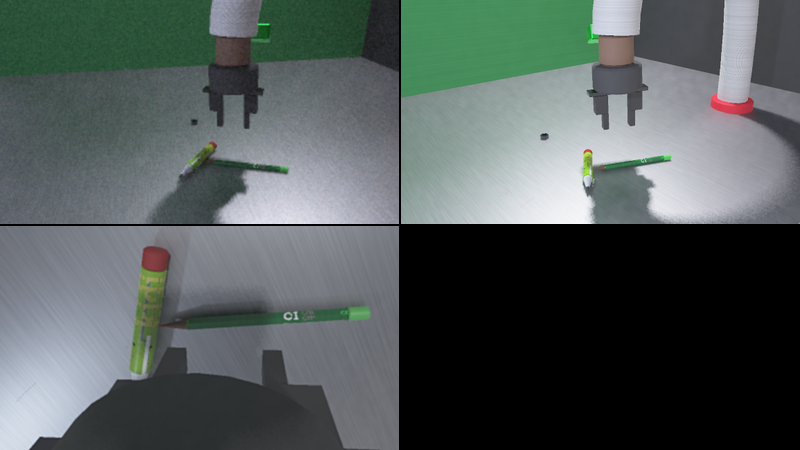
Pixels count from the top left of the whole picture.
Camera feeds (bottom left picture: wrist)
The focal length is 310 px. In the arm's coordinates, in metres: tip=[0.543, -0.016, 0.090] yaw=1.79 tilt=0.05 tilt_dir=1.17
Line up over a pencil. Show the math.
Pencil: pixel (272, 318)
Spot straight below the gripper: (228, 302)
Offset right in the picture ~ 0.027 m
Offset up in the picture ~ -0.007 m
Picture right, in the arm's axes = (cos(yaw), sin(yaw)) = (cos(1.79), sin(1.79)) = (-0.217, 0.976)
Picture up, in the arm's axes = (-sin(yaw), cos(yaw)) = (-0.976, -0.217)
Move = offset right * picture right + offset up * picture up = 0.027 * (-0.217, 0.976) + (-0.007) * (-0.976, -0.217) = (0.001, 0.028) m
Goal = tip + move = (0.543, -0.016) + (0.001, 0.028) = (0.544, 0.012) m
Length of the move = sqrt(0.001**2 + 0.028**2) = 0.028 m
Lined up before the move (within 0.02 m)? 0.028 >= 0.02, so no
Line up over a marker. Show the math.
Marker: pixel (148, 309)
Spot straight below the gripper: (228, 302)
Offset right in the picture ~ -0.046 m
Offset up in the picture ~ 0.001 m
Picture right, in the arm's axes = (cos(yaw), sin(yaw)) = (cos(1.79), sin(1.79)) = (-0.217, 0.976)
Picture up, in the arm's axes = (-sin(yaw), cos(yaw)) = (-0.976, -0.217)
Move = offset right * picture right + offset up * picture up = -0.046 * (-0.217, 0.976) + 0.001 * (-0.976, -0.217) = (0.009, -0.045) m
Goal = tip + move = (0.543, -0.016) + (0.009, -0.045) = (0.552, -0.061) m
Length of the move = sqrt(0.009**2 + (-0.045)**2) = 0.046 m
Lined up before the move (within 0.02 m)? 0.046 >= 0.02, so no
